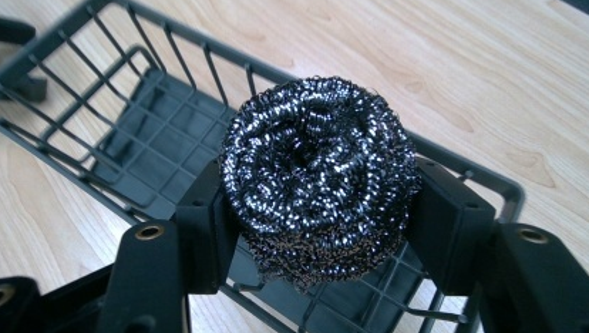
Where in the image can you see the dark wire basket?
(137,148)

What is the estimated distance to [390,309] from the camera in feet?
0.554

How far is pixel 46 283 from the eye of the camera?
0.208 metres

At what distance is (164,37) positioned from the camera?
0.286 meters

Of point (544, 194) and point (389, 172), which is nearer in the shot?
point (389, 172)

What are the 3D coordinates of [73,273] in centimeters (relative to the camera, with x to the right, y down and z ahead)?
(-15.1, 7.3, 21.0)

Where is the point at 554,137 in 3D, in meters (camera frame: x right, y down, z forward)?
(0.200, -0.022, 0.235)

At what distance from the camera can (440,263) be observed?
76 mm

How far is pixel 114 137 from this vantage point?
0.213m

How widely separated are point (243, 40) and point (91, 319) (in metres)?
0.264

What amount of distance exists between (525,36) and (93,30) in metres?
0.400

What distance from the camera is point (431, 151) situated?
0.126 m

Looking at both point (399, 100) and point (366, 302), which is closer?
point (366, 302)

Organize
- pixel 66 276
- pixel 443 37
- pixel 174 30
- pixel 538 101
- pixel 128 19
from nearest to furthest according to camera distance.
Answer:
pixel 174 30 → pixel 66 276 → pixel 538 101 → pixel 443 37 → pixel 128 19

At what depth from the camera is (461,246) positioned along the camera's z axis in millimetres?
71

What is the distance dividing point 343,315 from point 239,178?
128 millimetres

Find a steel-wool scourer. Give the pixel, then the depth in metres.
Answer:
(317, 178), 0.073 metres

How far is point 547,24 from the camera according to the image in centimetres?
27.7

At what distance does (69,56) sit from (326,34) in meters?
0.239
